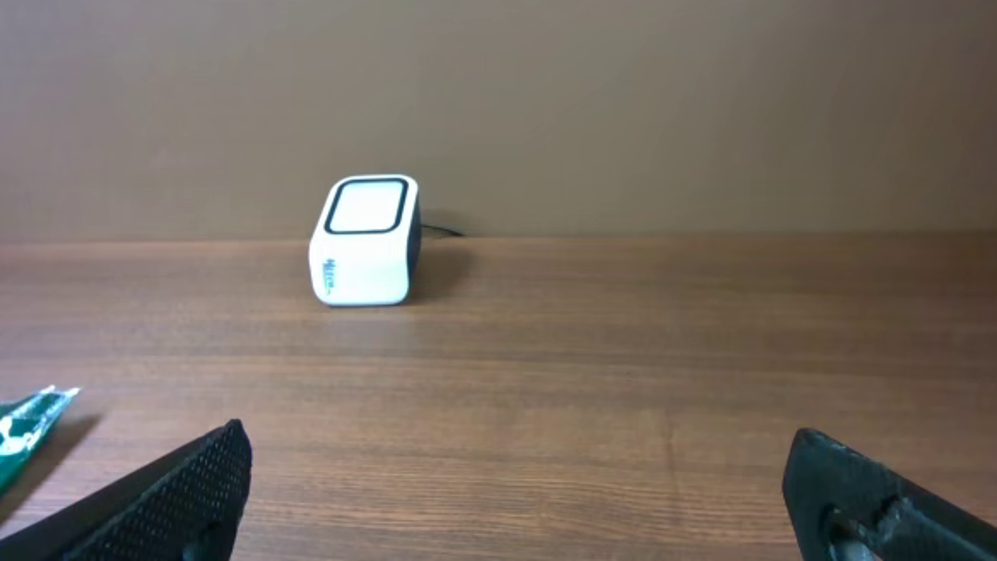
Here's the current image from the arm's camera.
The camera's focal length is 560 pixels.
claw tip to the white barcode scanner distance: 0.424 meters.
